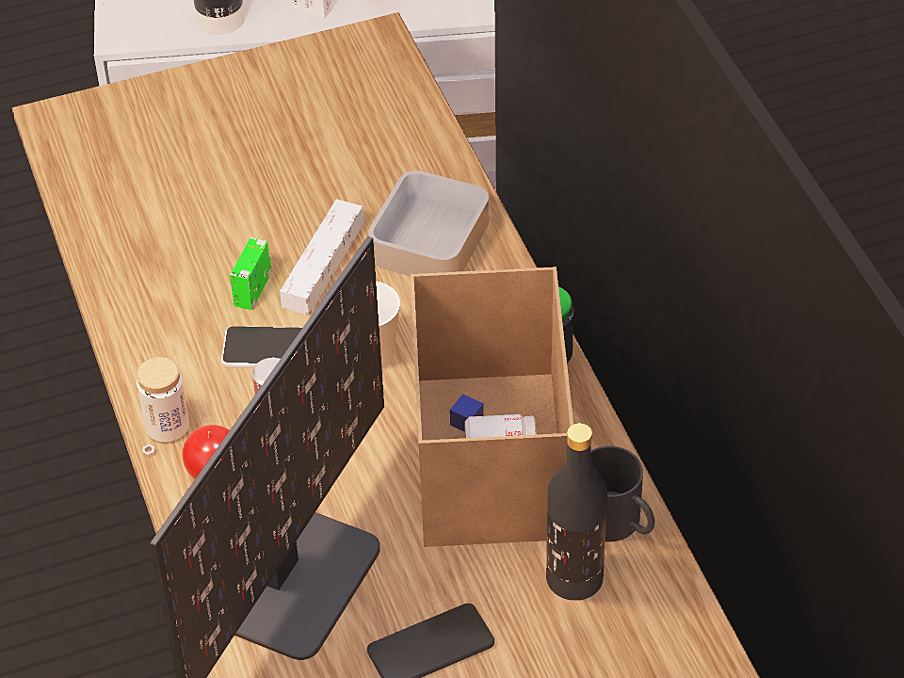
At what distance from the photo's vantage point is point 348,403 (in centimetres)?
294.3

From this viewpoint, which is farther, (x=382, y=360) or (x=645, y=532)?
(x=382, y=360)

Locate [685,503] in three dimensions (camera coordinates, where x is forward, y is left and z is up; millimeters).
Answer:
(3568, -373, -263)

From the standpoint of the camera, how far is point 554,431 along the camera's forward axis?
313.6 centimetres

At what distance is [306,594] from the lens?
2.948 metres

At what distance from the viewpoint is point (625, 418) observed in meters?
3.760

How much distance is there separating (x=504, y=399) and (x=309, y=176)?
0.556 m

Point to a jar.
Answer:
[162, 399]

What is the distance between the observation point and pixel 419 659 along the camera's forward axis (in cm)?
287.8

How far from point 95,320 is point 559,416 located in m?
0.730

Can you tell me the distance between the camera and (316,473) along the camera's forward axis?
2916 millimetres

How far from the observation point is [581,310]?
3.840 metres

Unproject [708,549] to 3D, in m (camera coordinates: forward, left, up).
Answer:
(3.515, -0.405, -0.332)

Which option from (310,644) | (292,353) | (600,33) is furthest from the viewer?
(600,33)

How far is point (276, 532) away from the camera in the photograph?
284.8cm

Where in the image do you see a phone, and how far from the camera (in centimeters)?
[431, 644], 289.3 centimeters

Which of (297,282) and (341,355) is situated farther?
(297,282)

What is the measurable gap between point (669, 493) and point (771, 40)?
1.459 meters

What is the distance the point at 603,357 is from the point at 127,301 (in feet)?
2.885
